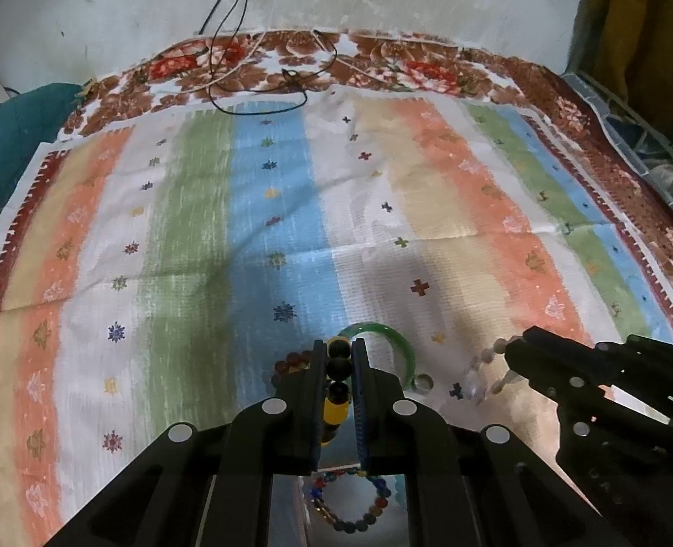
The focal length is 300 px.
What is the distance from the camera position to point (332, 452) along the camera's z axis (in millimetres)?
221

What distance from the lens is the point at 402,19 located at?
64.8cm

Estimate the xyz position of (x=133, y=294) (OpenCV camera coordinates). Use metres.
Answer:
(-0.222, 0.023, 0.278)

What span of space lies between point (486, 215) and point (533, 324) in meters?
0.166

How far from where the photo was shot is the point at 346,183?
389 millimetres

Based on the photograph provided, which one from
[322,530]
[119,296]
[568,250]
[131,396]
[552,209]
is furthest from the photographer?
[552,209]

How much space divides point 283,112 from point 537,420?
598mm

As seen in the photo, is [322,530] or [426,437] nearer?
[426,437]

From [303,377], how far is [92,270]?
0.354 metres

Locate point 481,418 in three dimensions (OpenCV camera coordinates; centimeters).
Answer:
(13.5, 13.6, 23.7)

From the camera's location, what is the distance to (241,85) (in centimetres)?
55.6

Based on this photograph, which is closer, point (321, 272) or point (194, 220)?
point (321, 272)

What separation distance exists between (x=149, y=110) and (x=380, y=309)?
24.67 inches

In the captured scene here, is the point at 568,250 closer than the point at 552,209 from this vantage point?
Yes

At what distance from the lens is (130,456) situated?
7.32 inches

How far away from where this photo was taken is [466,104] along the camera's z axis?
1.966 feet

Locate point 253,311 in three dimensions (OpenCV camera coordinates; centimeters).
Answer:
(-8.1, 3.7, 28.7)

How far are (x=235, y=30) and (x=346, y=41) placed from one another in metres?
0.308

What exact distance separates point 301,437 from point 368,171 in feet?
1.280

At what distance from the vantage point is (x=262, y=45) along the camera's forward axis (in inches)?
24.36

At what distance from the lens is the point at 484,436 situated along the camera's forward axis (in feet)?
0.202

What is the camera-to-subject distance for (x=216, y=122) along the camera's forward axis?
18.52 inches

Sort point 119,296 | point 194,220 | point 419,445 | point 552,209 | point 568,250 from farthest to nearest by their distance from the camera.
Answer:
point 552,209 → point 568,250 → point 194,220 → point 119,296 → point 419,445
